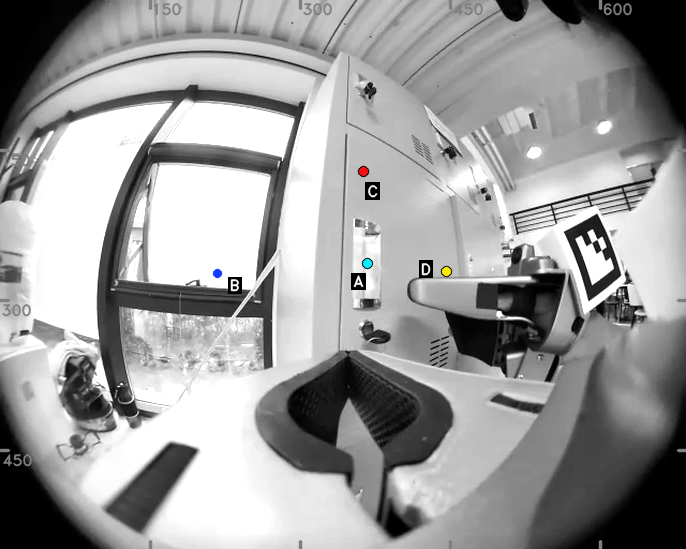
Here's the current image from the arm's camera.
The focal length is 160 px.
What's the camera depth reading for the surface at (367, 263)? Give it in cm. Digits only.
19.1
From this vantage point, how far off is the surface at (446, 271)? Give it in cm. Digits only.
27.9
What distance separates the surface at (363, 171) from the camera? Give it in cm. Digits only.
20.7
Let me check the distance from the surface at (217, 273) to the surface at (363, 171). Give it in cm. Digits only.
90.7
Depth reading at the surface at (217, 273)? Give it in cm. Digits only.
74.5
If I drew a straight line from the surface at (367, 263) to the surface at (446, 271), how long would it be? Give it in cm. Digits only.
19.0
